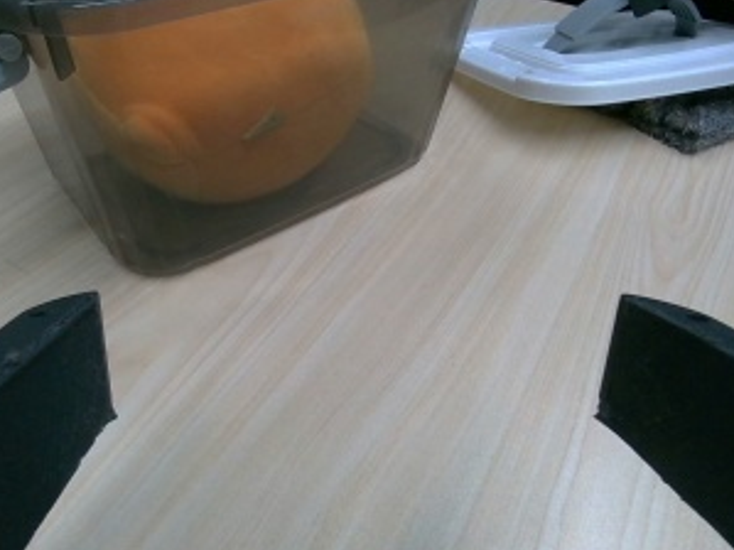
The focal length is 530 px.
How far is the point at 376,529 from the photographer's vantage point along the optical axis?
17.4 cm

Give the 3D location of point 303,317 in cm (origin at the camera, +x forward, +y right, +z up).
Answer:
(23.2, -2.8, -1.9)

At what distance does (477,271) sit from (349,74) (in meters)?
0.109

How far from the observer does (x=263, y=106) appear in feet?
0.689

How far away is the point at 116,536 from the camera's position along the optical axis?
160 millimetres

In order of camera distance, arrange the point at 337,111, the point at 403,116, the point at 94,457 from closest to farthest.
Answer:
1. the point at 94,457
2. the point at 337,111
3. the point at 403,116

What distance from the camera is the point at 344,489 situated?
18.1 cm

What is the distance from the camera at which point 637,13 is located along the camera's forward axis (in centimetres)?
37.0

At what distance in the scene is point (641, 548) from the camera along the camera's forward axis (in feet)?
0.595

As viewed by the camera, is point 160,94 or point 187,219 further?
point 187,219

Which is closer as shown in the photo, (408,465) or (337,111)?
(408,465)

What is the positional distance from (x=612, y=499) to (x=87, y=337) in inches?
7.18

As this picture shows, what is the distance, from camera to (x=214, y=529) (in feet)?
0.545

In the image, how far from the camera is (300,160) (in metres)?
0.246

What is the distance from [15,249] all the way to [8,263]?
10 millimetres

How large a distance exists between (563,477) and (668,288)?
0.409ft

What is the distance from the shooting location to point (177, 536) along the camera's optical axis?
0.163m

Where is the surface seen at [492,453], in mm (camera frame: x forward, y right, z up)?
(198, 45, -64)

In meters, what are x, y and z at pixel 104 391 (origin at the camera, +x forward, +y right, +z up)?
(0.086, -0.045, -0.020)

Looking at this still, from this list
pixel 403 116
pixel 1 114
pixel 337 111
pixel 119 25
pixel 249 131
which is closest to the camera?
pixel 119 25

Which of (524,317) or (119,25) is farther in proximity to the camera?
(524,317)

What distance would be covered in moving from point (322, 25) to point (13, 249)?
0.591ft

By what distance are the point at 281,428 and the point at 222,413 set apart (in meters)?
0.023
